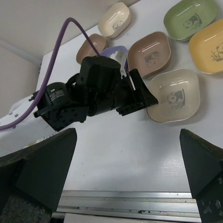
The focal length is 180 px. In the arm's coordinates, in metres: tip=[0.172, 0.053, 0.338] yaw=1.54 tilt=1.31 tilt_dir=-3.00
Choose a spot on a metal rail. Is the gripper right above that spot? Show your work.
Metal rail: at (130, 206)
Going straight down, the gripper lands at: (212, 165)
Gap right in the image ~ -0.217 m
Gap up in the image ~ -0.093 m
Image right, in the arm's axes = (cos(yaw), sin(yaw)) = (cos(1.54), sin(1.54)) = (0.031, 1.000)
Image up, in the arm's axes = (-sin(yaw), cos(yaw)) = (-1.000, 0.031)
Move = gap right * image right + gap up * image up = -0.217 * (0.031, 1.000) + (-0.093) * (-1.000, 0.031) = (0.086, -0.220) m
Goal = tip + move = (0.172, 0.053) + (0.086, -0.220) = (0.258, -0.167) m
Distance to move = sqrt(0.086**2 + (-0.220)**2) = 0.236 m
Lined up (within 0.02 m)? 0.236 >= 0.02, so no
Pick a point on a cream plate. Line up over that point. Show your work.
Cream plate: at (174, 95)
Going straight down, the gripper lands at: (212, 165)
Gap right in the image ~ -0.070 m
Gap up in the image ~ 0.191 m
Image right, in the arm's axes = (cos(yaw), sin(yaw)) = (cos(1.54), sin(1.54)) = (0.031, 1.000)
Image up, in the arm's axes = (-sin(yaw), cos(yaw)) = (-1.000, 0.031)
Move = gap right * image right + gap up * image up = -0.070 * (0.031, 1.000) + 0.191 * (-1.000, 0.031) = (-0.193, -0.064) m
Goal = tip + move = (0.172, 0.053) + (-0.193, -0.064) = (-0.021, -0.011) m
Distance to move = sqrt((-0.193)**2 + (-0.064)**2) = 0.203 m
Lined up before moving (within 0.02 m)? 0.203 >= 0.02, so no
